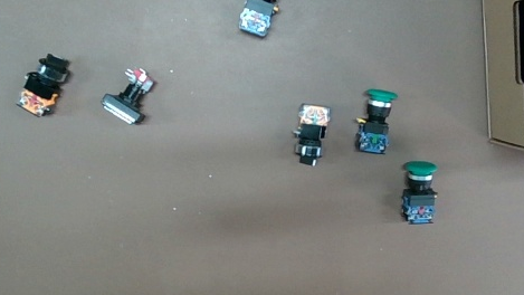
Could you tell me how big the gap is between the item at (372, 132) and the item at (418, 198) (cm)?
about 4 centimeters
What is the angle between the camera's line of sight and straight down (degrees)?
about 10°
